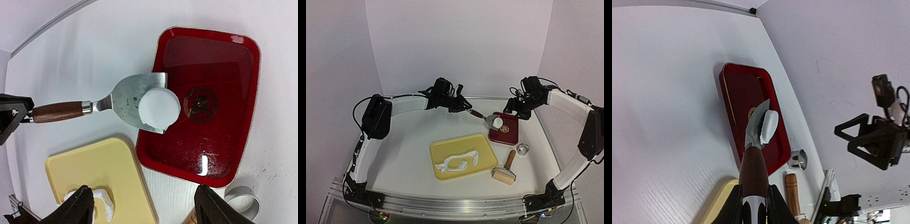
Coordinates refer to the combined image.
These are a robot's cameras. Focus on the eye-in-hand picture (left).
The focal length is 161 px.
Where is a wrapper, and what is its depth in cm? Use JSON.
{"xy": [160, 108], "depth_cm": 19.2}
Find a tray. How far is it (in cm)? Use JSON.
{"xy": [219, 149], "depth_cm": 23.0}
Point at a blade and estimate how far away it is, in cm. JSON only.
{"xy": [125, 96], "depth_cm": 20.8}
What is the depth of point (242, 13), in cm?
21.0
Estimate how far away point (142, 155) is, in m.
0.278
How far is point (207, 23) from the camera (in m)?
0.236
